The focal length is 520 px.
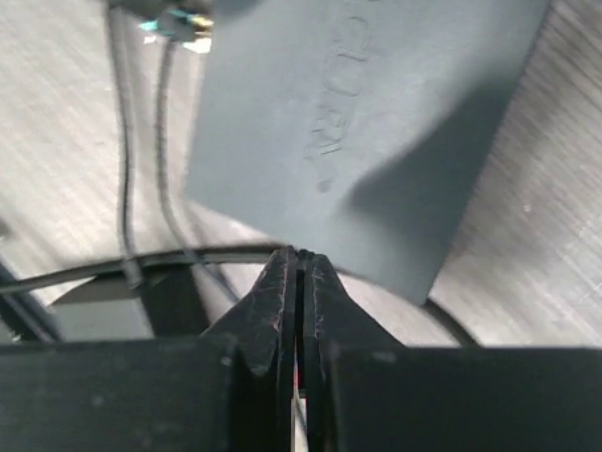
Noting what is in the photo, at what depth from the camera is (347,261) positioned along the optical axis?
181mm

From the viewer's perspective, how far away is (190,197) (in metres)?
0.198

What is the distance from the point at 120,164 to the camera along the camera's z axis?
24.1 cm

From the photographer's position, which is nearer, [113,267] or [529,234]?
[529,234]

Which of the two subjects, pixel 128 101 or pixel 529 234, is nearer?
pixel 529 234

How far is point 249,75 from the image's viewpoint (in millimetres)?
171

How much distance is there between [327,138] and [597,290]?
105 mm

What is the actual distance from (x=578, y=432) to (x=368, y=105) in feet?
0.448

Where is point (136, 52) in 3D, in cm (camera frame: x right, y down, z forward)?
(-6.9, -7.3, 21.6)

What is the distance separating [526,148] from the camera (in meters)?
0.168

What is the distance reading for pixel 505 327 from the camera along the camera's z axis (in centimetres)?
19.3

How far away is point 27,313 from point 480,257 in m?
0.260

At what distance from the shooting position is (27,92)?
24.8cm

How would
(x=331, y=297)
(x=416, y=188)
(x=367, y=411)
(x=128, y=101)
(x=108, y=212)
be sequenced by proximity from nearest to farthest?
(x=367, y=411) → (x=331, y=297) → (x=416, y=188) → (x=128, y=101) → (x=108, y=212)

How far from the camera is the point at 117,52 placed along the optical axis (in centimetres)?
21.9

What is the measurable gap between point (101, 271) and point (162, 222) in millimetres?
46

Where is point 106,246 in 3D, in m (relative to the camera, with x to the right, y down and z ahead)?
(-0.097, 0.010, 0.263)

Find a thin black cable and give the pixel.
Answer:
[47, 279]
